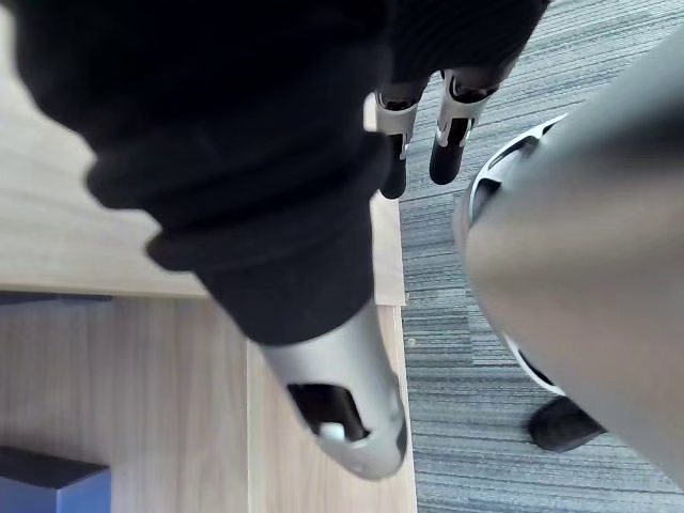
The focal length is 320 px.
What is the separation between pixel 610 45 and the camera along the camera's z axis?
0.545 m

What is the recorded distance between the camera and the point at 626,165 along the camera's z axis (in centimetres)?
9.1

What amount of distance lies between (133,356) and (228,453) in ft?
0.331

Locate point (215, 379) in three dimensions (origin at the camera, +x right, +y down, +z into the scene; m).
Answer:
(-0.074, 0.070, 0.201)

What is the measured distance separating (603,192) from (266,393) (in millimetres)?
191

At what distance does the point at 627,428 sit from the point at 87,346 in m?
0.322

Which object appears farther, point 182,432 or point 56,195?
point 182,432

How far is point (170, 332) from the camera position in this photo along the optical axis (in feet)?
0.722

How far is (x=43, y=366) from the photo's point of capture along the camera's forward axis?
26.9 cm

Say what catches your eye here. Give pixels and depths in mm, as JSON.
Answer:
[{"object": "blue folder", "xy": [44, 482], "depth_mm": 202}]

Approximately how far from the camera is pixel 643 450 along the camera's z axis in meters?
0.108

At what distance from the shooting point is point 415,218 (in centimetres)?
64.3

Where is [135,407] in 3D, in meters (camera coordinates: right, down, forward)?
(-0.137, 0.097, 0.224)

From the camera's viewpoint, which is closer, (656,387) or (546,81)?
(656,387)

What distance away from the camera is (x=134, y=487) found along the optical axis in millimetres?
215

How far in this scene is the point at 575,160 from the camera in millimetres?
110

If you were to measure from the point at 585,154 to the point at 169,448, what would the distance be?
0.263 meters

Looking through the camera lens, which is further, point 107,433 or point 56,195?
point 107,433
